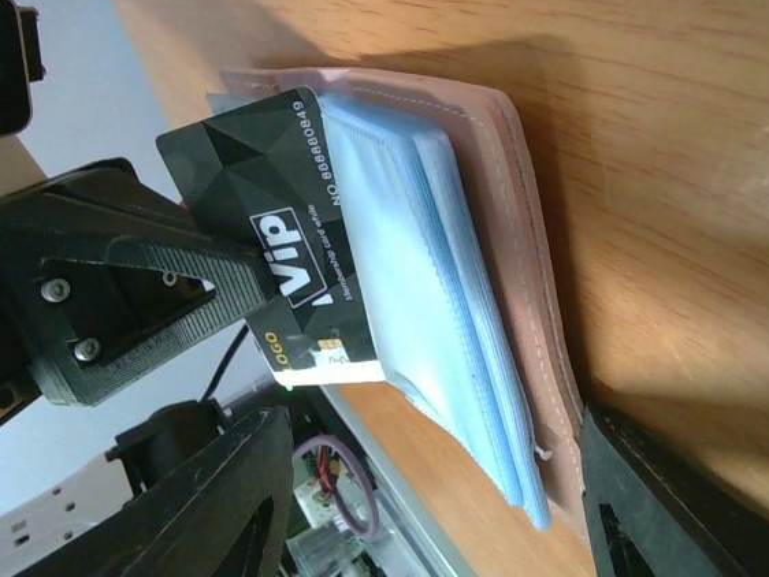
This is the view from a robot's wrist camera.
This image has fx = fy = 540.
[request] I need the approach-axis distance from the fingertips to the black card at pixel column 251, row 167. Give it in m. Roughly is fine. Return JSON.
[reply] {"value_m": 0.06}
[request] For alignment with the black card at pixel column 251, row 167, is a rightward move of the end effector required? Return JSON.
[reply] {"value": false}
